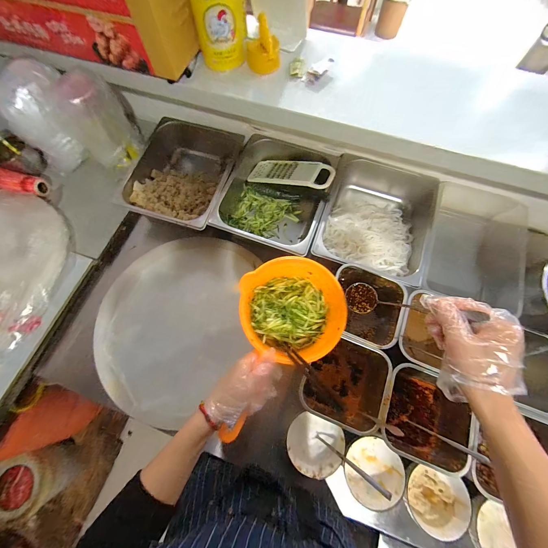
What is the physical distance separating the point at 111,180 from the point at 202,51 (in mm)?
429

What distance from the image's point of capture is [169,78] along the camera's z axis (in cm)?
54.0

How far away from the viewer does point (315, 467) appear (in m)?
0.484

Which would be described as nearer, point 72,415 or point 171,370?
point 171,370

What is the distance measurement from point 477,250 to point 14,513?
1.868 metres

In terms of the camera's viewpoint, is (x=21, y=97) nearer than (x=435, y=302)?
No

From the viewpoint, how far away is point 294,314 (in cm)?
46.3

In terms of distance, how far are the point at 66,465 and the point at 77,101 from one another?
1407mm

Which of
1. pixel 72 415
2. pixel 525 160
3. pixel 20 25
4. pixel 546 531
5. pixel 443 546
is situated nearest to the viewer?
pixel 546 531

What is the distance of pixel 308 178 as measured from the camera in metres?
0.646

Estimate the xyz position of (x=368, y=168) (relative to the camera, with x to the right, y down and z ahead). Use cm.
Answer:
(27.0, -30.0, 69.7)

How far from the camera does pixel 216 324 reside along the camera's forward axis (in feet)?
2.050

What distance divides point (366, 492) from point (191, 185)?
83.8 cm

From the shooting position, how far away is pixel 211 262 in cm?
65.3

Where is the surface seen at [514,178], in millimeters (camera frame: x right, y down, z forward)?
(554, -219, 563)

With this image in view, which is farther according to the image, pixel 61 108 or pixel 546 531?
pixel 61 108

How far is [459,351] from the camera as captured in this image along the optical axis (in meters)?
0.251

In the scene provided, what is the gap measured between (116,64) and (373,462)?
1029 millimetres

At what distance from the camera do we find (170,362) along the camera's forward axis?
593 millimetres

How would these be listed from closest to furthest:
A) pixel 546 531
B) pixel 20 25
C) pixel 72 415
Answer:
pixel 546 531 < pixel 20 25 < pixel 72 415

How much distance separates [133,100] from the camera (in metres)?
0.803

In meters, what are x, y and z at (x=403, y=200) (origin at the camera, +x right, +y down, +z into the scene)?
(0.379, -0.214, 0.715)

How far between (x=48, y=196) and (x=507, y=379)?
1059mm
